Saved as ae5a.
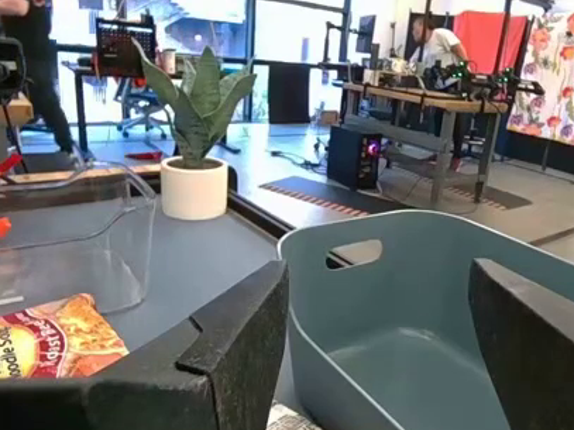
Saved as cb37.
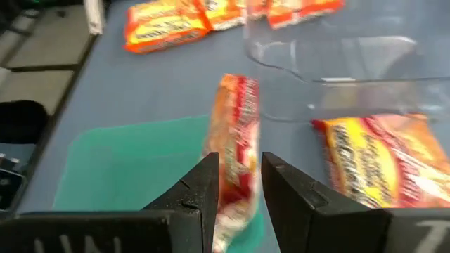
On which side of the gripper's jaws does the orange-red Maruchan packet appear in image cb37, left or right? Right.
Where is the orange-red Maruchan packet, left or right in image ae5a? Left.
